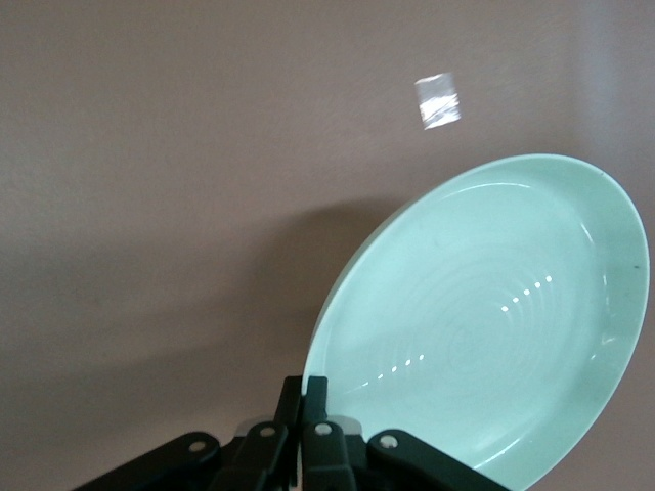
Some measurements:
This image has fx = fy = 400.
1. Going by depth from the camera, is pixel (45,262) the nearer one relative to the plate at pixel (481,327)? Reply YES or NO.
NO
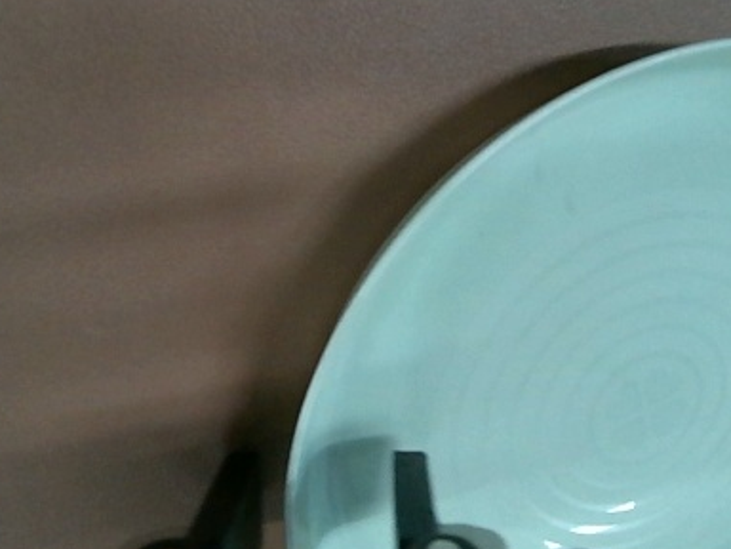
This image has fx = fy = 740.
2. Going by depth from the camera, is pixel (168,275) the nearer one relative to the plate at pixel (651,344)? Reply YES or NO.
YES
